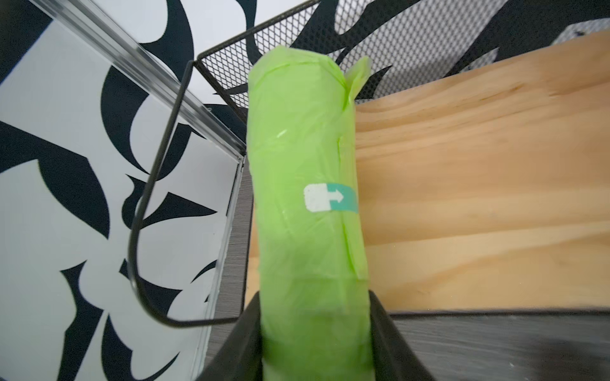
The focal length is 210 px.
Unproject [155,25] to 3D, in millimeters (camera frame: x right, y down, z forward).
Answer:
(-205, -193, 279)

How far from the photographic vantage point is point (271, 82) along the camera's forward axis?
0.320 feet

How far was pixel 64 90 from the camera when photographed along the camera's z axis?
256 mm

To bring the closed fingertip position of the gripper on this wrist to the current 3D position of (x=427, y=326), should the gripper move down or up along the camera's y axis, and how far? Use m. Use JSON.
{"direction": "down", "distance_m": 0.102}

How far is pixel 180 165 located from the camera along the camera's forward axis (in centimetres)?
39.2

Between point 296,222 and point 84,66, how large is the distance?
381 mm

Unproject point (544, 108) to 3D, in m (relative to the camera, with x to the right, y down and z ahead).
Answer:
(0.146, -0.044, 0.132)

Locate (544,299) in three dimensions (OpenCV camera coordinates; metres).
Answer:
(0.112, 0.053, 0.103)

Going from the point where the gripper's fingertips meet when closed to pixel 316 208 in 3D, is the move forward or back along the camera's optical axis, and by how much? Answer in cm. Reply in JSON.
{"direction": "back", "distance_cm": 1.7}

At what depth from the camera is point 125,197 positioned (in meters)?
0.31

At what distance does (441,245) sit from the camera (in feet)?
0.41

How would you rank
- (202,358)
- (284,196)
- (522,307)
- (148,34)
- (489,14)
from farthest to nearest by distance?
(202,358) → (148,34) → (489,14) → (522,307) → (284,196)

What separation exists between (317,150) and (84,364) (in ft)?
1.28

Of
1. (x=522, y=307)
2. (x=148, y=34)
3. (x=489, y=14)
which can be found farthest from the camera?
(x=148, y=34)

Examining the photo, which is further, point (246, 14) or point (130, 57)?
point (130, 57)

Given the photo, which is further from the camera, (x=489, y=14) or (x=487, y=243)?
(x=489, y=14)

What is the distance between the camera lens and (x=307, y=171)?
0.08 meters

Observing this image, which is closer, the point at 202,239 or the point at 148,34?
the point at 148,34

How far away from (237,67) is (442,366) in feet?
1.44

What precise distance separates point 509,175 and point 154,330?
1.537ft

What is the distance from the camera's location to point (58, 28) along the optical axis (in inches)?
10.00

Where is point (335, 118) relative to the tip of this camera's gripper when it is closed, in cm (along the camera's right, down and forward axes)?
(1.1, -7.8, 0.0)

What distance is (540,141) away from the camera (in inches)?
5.00

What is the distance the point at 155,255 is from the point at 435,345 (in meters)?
0.40

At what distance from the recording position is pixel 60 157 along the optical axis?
0.25 metres

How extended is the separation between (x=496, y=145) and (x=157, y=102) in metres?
0.45

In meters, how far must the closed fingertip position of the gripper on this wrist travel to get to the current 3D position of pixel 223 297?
0.32
